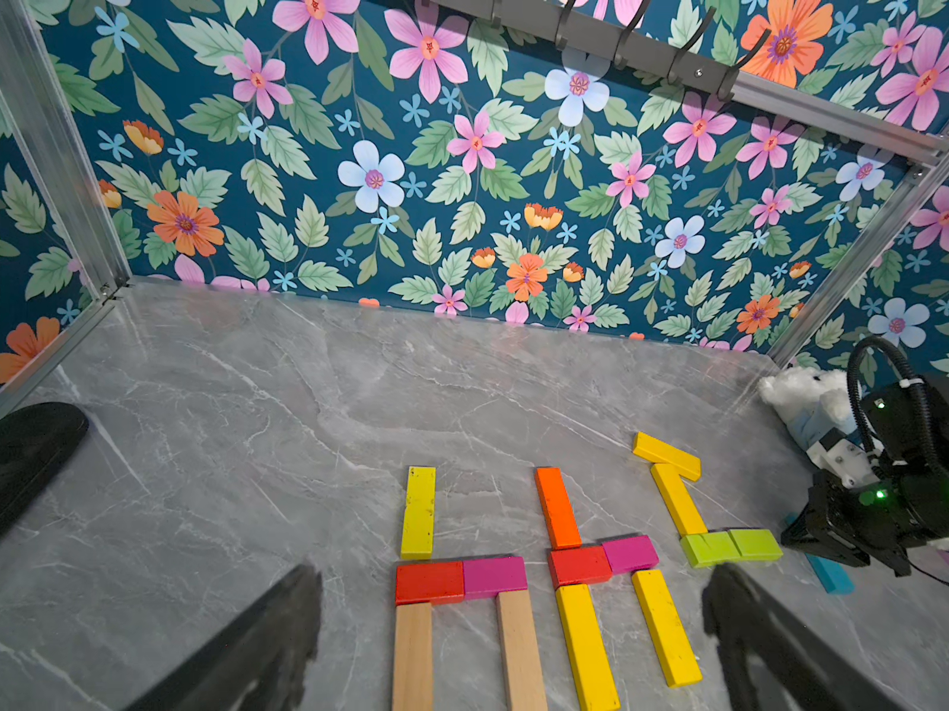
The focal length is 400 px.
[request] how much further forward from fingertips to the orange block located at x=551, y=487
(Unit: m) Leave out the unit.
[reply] 0.287
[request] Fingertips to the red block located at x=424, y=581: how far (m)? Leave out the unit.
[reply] 0.308
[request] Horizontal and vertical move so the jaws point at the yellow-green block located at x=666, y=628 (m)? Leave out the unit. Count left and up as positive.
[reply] -0.138, -0.301
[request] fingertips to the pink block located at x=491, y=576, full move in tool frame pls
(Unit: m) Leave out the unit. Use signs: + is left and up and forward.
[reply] 0.029, -0.255, 0.186
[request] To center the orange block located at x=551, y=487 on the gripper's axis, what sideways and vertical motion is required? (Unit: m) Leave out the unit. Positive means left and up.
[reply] -0.033, -0.247
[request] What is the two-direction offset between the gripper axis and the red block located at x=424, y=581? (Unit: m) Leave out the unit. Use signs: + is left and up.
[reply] 0.087, -0.241
